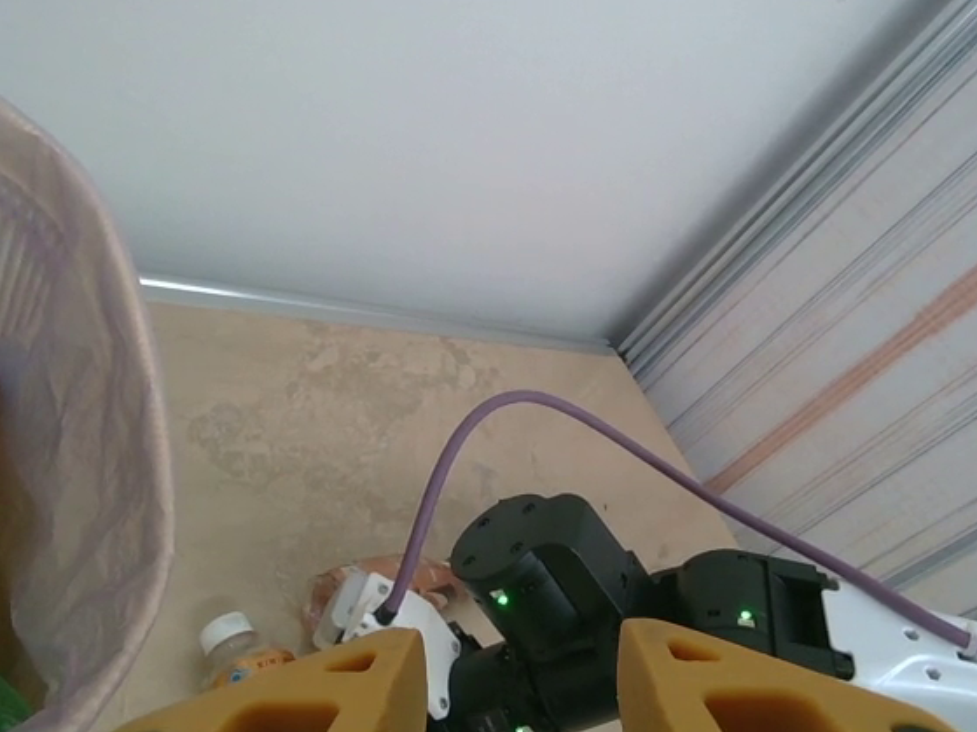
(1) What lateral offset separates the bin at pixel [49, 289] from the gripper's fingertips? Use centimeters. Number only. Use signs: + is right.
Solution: -15.9
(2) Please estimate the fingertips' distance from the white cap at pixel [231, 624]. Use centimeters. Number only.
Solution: 41.8
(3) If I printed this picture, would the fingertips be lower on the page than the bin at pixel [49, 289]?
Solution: yes
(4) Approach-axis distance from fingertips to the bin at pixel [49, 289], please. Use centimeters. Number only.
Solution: 15.3
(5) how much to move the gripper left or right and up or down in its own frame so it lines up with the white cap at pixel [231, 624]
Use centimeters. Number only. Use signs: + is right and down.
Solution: [-18.8, 25.8]
